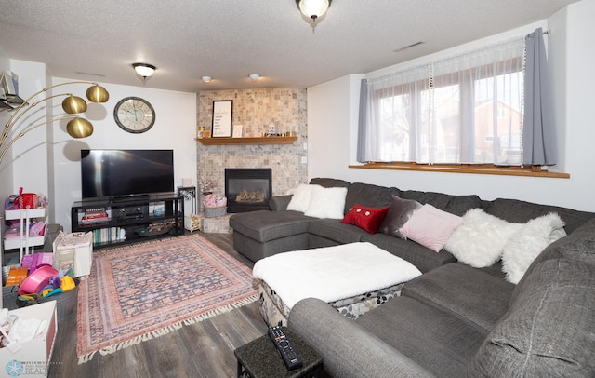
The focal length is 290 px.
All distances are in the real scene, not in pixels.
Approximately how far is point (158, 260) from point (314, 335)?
3.01 m

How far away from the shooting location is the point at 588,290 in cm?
74

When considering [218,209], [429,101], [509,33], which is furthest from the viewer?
[218,209]

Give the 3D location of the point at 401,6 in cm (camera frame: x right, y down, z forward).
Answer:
(83, -145, 230)

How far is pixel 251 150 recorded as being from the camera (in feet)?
17.0

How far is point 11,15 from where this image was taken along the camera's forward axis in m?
2.37

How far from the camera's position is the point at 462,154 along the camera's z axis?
3.11 m

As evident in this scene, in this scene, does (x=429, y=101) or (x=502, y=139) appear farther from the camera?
(x=429, y=101)

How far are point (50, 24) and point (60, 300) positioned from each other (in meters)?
2.34

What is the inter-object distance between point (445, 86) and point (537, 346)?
327 centimetres

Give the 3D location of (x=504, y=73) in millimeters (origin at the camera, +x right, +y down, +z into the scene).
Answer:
(1968, -1101, 2740)

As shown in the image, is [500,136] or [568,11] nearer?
[568,11]

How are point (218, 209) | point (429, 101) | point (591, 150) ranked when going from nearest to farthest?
1. point (591, 150)
2. point (429, 101)
3. point (218, 209)

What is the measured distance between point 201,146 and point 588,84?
16.7ft

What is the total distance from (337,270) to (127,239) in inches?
145

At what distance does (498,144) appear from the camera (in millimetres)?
2816

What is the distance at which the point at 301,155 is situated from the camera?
5.09 metres

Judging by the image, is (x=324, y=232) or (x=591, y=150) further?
(x=324, y=232)

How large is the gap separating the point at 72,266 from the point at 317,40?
3377mm

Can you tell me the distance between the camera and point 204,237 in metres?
4.45

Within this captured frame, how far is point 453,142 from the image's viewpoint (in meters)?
3.22

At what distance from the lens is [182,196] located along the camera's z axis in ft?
15.5

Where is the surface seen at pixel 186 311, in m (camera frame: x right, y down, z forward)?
(-0.91, 1.00, 2.35)
